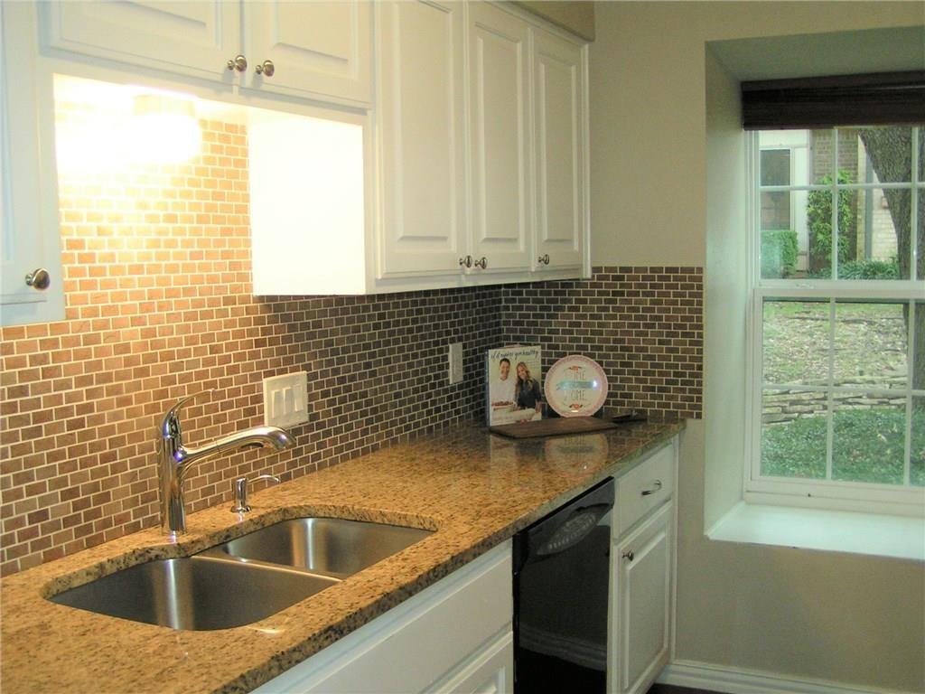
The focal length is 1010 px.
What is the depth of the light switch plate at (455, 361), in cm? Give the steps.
Edge pixels: (455, 342), (456, 384)
Physical size ≈ 12.9 cm
Size in the image = √((456 − 455)² + (384 − 342)²) = 42 px
Distance = focal length × physical size ÷ size in the image = 1010 × 12.9 ÷ 42 = 310.2 cm
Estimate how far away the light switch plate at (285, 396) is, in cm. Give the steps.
Edge pixels: (285, 374), (285, 429)
Physical size ≈ 12.8 cm
Size in the image = 429 − 374 = 55 px
Distance = focal length × physical size ÷ size in the image = 1010 × 12.8 ÷ 55 = 235.1 cm
